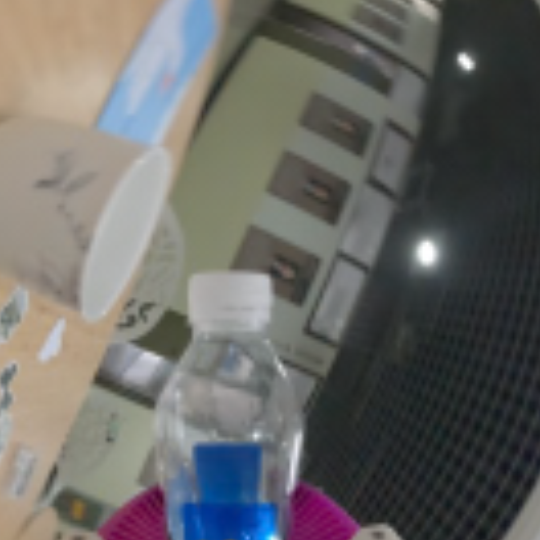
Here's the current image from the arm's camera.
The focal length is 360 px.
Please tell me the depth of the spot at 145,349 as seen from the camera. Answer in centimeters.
Around 418.0 cm.
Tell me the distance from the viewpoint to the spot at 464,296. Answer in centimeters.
Roughly 256.5 cm.
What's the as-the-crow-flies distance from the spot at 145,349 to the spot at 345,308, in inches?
That's roughly 100.5 in.
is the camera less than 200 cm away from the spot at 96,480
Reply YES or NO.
NO
